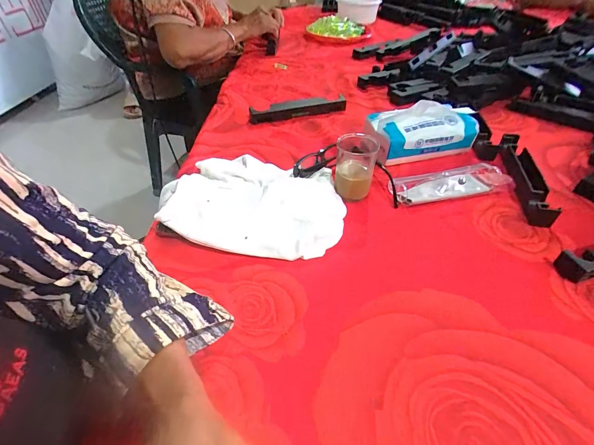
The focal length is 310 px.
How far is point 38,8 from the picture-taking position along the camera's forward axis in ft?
5.249

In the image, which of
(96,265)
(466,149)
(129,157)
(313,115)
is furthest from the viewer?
(129,157)

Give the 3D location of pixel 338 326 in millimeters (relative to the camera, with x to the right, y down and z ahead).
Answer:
(40, 101, 301)

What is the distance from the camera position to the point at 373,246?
370mm

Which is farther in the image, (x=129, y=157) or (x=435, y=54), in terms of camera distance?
(x=129, y=157)

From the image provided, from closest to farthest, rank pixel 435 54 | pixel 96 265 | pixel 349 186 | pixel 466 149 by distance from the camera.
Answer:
pixel 96 265 < pixel 349 186 < pixel 466 149 < pixel 435 54

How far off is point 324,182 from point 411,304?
0.191 metres

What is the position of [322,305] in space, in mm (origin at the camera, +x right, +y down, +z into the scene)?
(26, 85, 316)

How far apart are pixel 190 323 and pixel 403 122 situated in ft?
1.331

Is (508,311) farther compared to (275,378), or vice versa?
(508,311)

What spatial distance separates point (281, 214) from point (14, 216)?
0.238m

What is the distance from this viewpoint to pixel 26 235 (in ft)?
0.697

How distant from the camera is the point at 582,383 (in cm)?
25.8

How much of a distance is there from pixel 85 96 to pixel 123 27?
3.607ft

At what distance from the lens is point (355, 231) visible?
389 mm

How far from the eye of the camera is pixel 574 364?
0.269 m

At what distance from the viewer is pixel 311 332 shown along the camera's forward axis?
29.7 centimetres

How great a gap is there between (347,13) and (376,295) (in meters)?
1.085

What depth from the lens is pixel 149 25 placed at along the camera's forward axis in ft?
2.459

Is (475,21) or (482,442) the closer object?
(482,442)

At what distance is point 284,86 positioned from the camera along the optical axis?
2.446 ft

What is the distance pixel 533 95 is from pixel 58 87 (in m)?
2.128

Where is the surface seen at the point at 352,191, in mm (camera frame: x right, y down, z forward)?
(76, -42, 419)
